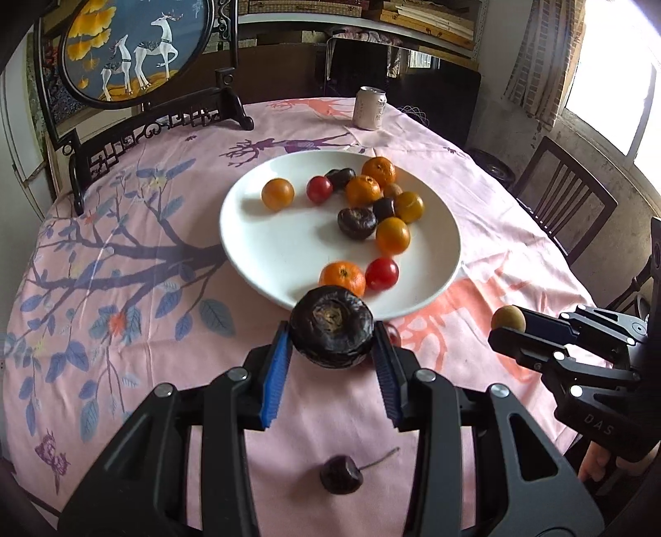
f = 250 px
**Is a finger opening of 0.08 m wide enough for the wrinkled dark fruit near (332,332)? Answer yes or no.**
Yes

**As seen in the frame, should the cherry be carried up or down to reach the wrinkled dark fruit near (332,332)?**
up

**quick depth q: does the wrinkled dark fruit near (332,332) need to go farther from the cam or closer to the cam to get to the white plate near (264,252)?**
farther

